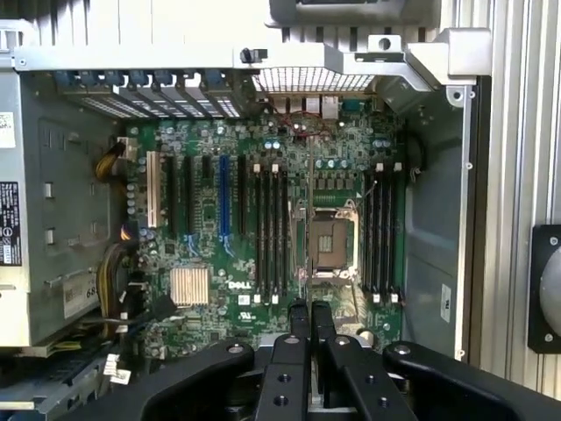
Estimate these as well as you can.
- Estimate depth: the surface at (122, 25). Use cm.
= 40.7
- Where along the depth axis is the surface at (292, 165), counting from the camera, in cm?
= 39.7
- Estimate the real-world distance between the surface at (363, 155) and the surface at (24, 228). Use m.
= 0.329
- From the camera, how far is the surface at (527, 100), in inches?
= 15.9
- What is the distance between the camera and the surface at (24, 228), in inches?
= 10.2
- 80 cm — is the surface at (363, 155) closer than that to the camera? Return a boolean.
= True
